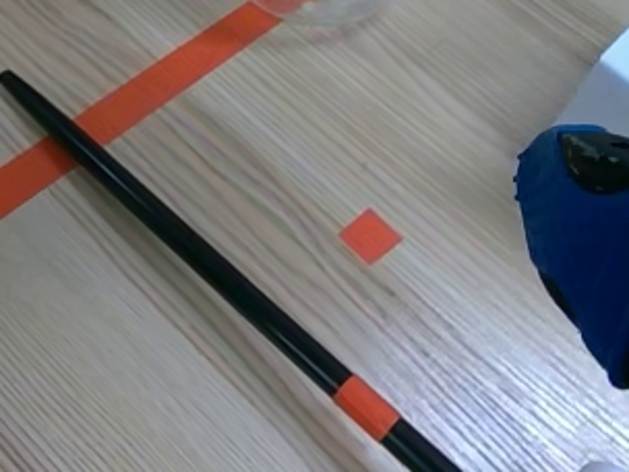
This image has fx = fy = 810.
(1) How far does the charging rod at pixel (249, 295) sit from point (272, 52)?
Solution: 5 inches.
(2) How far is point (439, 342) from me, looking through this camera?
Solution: 13 inches.
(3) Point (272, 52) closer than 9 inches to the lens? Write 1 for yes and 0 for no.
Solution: 0
